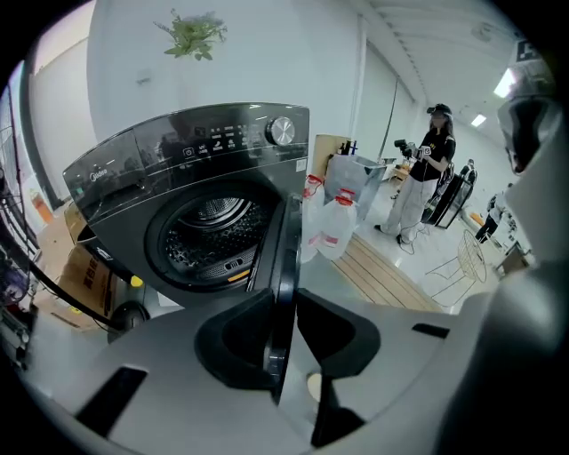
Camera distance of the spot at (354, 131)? ~1355 millimetres
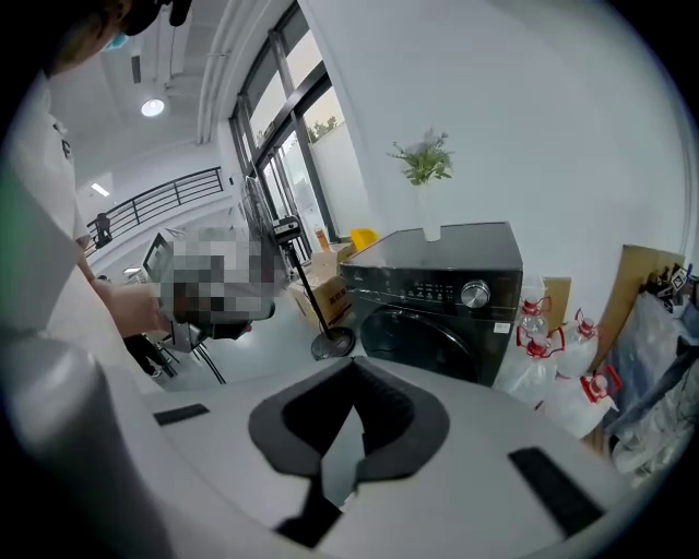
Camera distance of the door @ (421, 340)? ~483 millimetres
